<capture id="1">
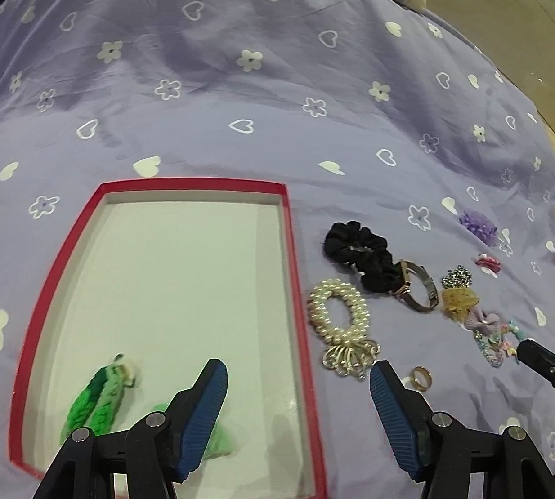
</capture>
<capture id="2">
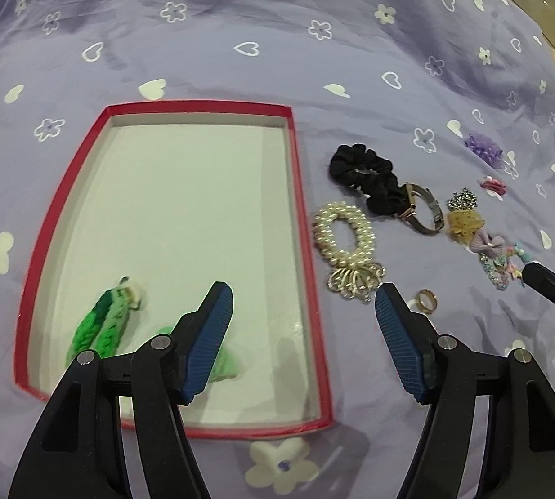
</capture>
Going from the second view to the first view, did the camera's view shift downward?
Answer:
No.
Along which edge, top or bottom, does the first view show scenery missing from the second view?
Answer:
Top.
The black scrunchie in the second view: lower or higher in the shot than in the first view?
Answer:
Higher.
